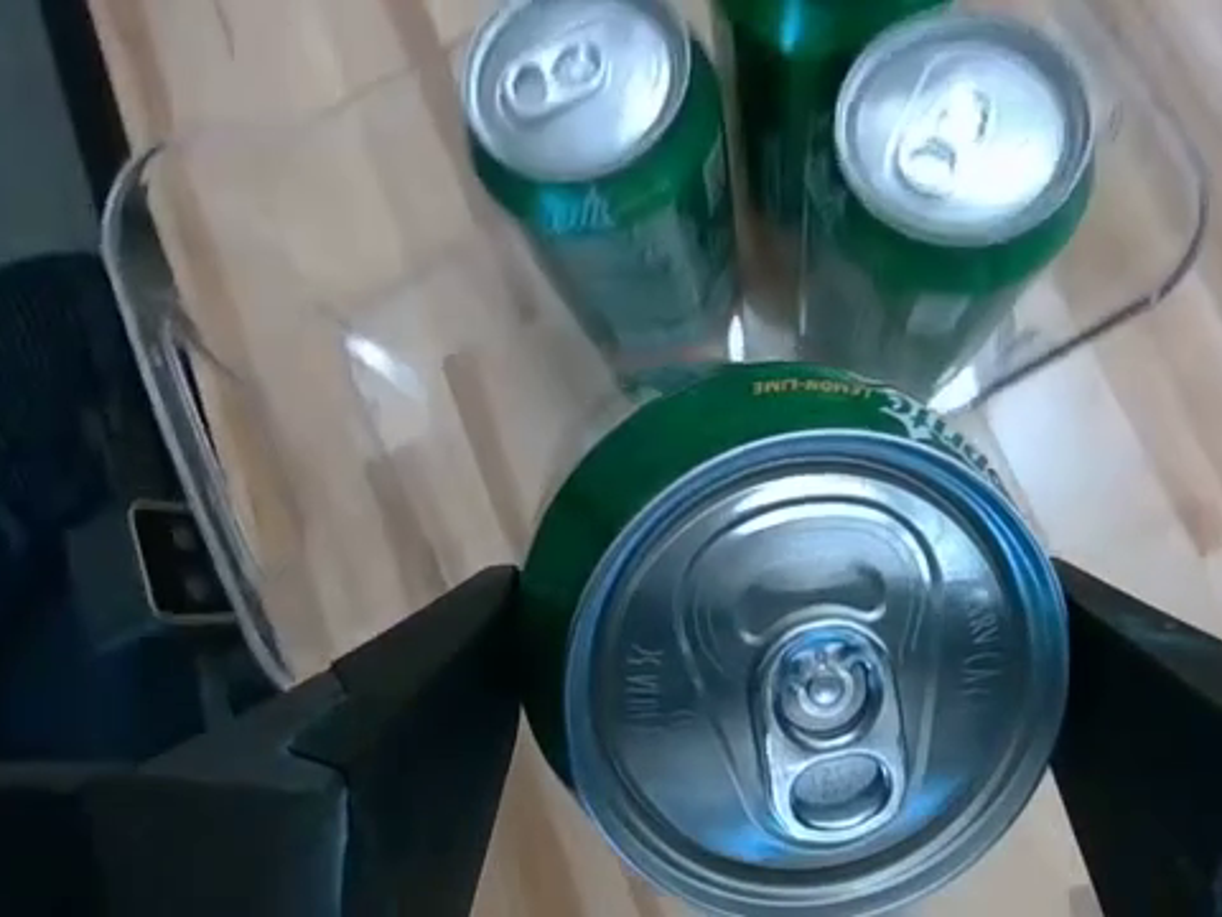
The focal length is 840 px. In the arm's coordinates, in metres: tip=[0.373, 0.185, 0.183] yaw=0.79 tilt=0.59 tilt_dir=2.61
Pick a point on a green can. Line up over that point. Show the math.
Green can: pixel (795, 650)
Spot straight below the gripper: (751, 602)
Error right in the image ≈ 0.006 m
Error up in the image ≈ -0.006 m
Image right, in the arm's axes = (cos(yaw), sin(yaw)) = (cos(0.79), sin(0.79)) = (0.704, 0.710)
Image up, in the arm's axes = (-sin(yaw), cos(yaw)) = (-0.710, 0.704)
Move = error right × image right + error up × image up = 0.006 × (0.704, 0.710) + (-0.006) × (-0.710, 0.704) = (0.008, 0.000) m
Target = tip + move = (0.373, 0.185) + (0.008, 0.000) = (0.381, 0.185) m
Length of the move = √(0.008² + 0.000²) = 0.008 m
Lined up before moving (within 0.02 m)? 0.008 < 0.02, so yes
